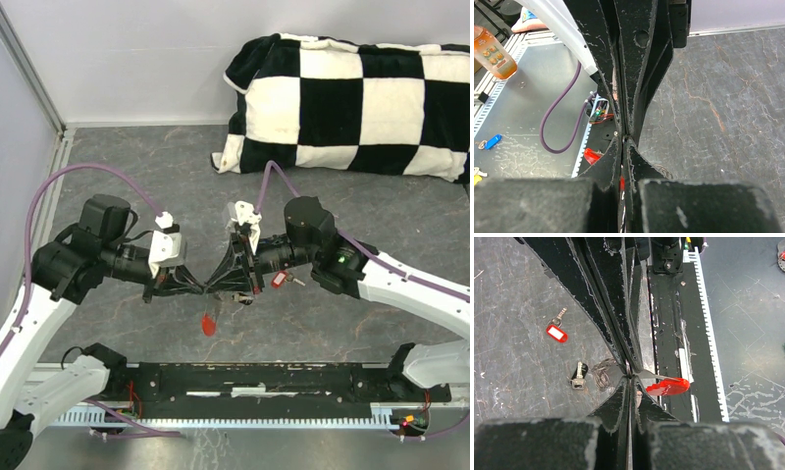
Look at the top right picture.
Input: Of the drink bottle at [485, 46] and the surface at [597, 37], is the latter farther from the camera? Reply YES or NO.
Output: NO
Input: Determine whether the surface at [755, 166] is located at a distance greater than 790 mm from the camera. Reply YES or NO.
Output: NO
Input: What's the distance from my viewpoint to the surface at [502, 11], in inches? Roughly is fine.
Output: Approx. 54 in
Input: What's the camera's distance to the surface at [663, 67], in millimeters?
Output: Approx. 160 mm
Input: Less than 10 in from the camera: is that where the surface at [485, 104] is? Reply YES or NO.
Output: NO
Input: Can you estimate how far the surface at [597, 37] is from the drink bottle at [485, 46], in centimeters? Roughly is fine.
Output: Approx. 61 cm
